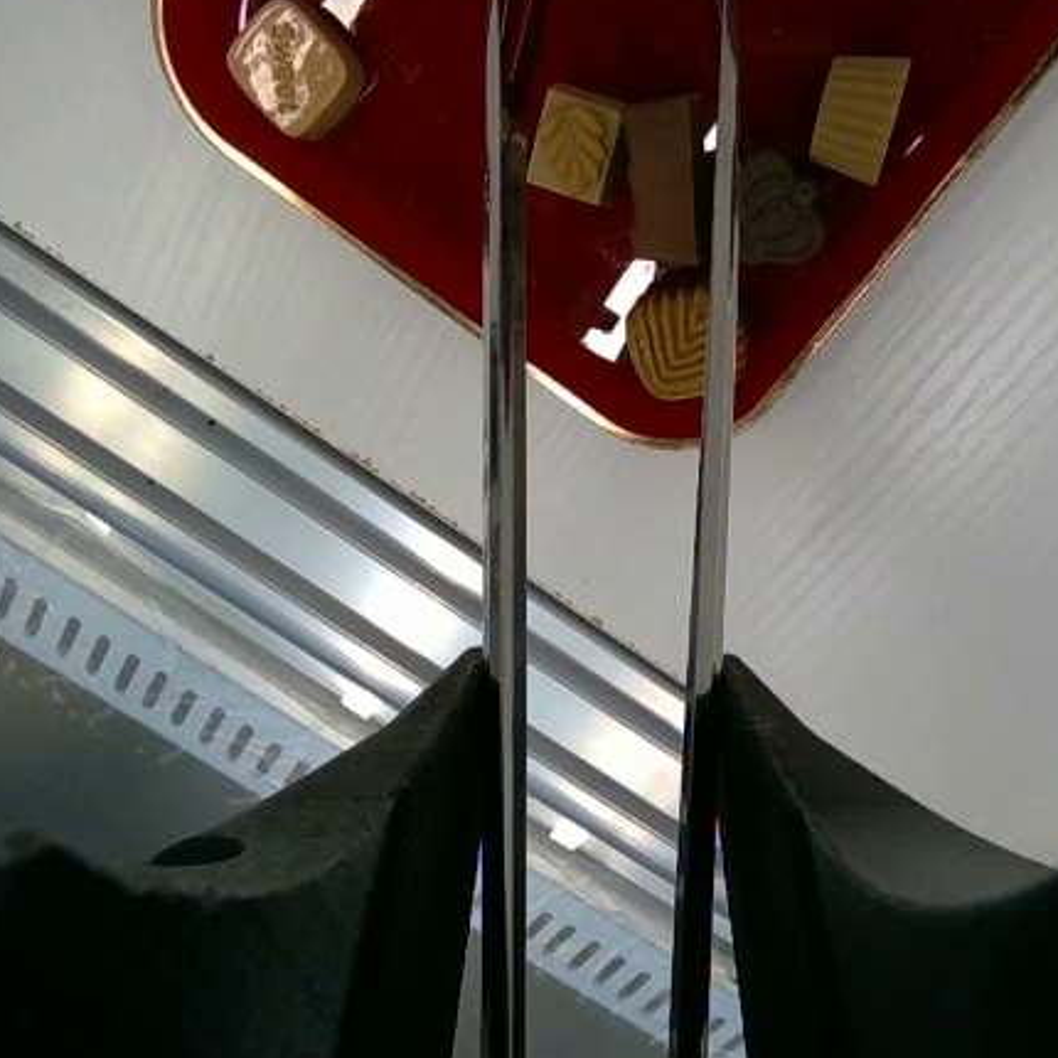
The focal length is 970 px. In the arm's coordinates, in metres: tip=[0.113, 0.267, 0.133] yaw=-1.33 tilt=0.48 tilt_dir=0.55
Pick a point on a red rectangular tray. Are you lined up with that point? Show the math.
Red rectangular tray: at (394, 180)
Spot straight below the gripper: (674, 461)
Error right in the picture ≈ -0.071 m
Error up in the picture ≈ 0.066 m
Picture right, in the arm's axes = (cos(yaw), sin(yaw)) = (cos(-1.33), sin(-1.33)) = (0.238, -0.971)
Picture up, in the arm's axes = (-sin(yaw), cos(yaw)) = (0.971, 0.238)
Move = error right × picture right + error up × picture up = -0.071 × (0.238, -0.971) + 0.066 × (0.971, 0.238) = (0.047, 0.085) m
Target = tip + move = (0.113, 0.267) + (0.047, 0.085) = (0.160, 0.352) m
Length of the move = √(0.047² + 0.085²) = 0.097 m
Lined up (within 0.02 m)? 0.097 ≥ 0.02, so no
